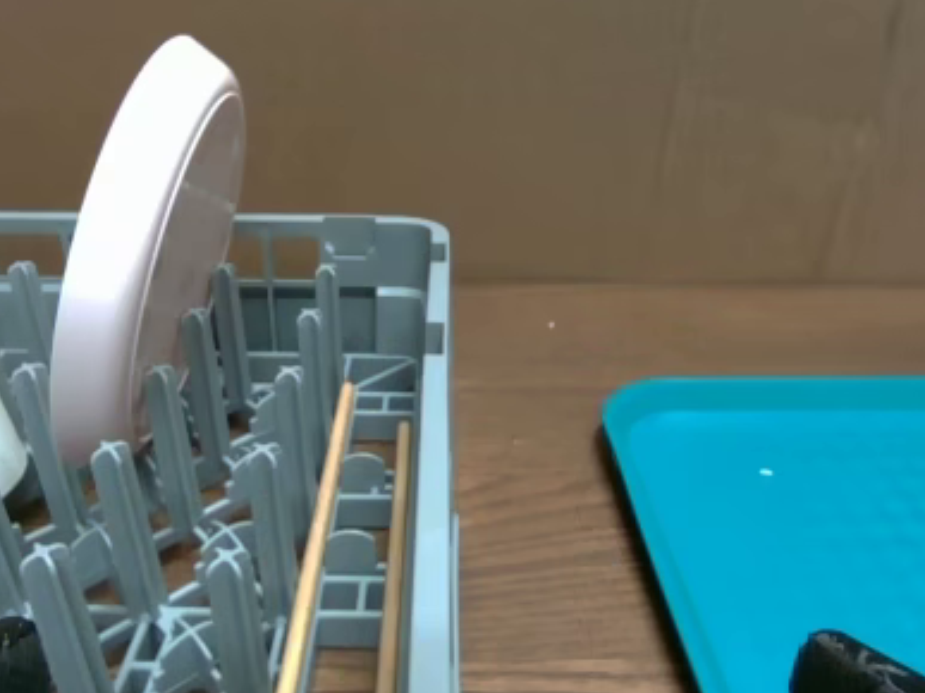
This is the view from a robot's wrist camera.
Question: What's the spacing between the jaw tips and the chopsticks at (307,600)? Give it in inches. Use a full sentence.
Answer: Distance from the claw tips to the chopsticks at (307,600) is estimated at 7.6 inches.

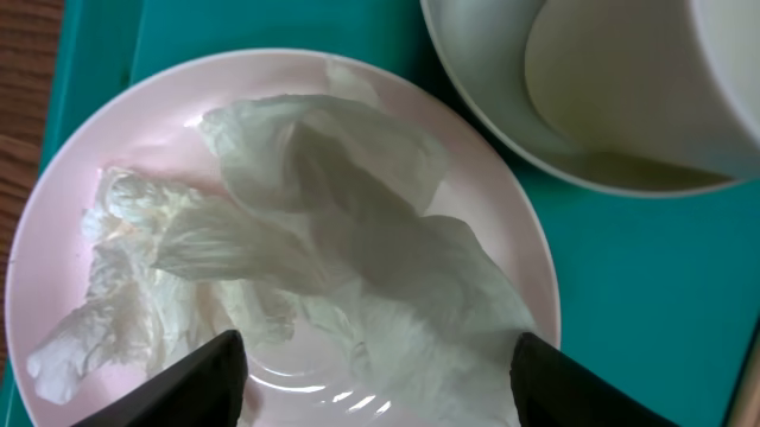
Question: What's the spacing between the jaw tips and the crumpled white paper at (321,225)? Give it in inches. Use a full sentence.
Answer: Distance from the claw tips to the crumpled white paper at (321,225) is estimated at 1.9 inches.

